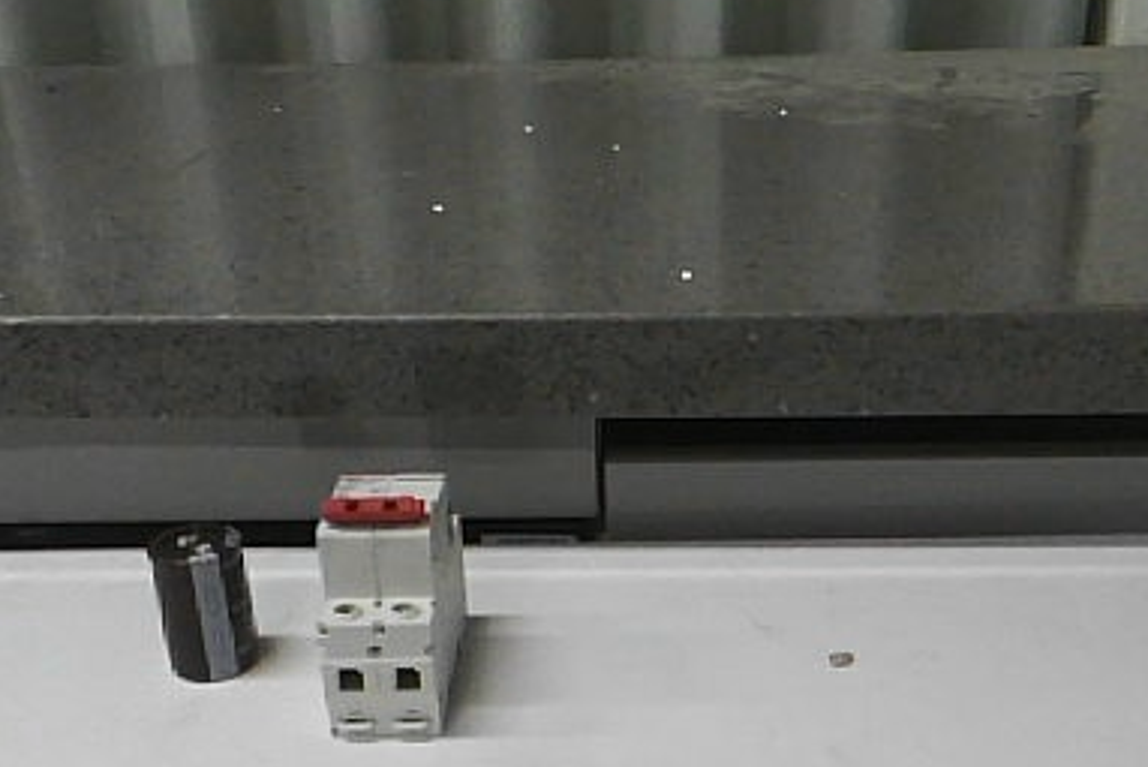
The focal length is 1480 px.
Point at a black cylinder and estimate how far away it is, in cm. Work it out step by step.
Position in the image: (202, 582)
Edges: (192, 524), (216, 682)
Size in the image = √((216 - 192)² + (682 - 524)²) = 160 px
True size ≈ 5.3 cm
Distance = focal length · true size / size in the image = 1480 · 5.3 / 160 = 49.0 cm
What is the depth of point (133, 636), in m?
0.527
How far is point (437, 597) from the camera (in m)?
0.460
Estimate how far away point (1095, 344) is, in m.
0.525
